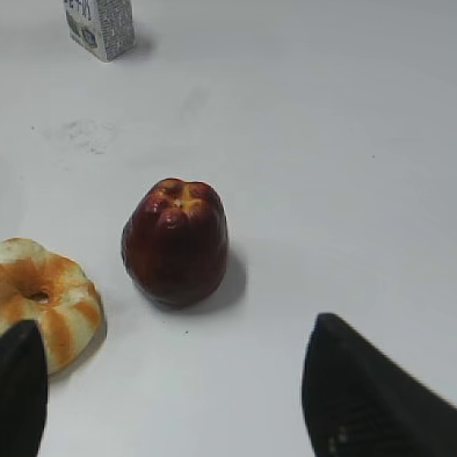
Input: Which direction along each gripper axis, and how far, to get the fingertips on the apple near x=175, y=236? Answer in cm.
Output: The fingertips will meet the apple near x=175, y=236 after a gripper-frame move of 0.3 cm to the right, 6.0 cm down and 20.5 cm forward.
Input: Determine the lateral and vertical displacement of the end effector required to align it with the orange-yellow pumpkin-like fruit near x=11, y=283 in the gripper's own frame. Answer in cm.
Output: It's 10.4 cm to the left and 10.4 cm down in the gripper's frame.
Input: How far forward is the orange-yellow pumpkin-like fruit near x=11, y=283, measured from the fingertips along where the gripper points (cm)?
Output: About 23.1 cm.
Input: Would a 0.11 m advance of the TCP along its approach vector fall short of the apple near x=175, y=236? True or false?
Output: True.
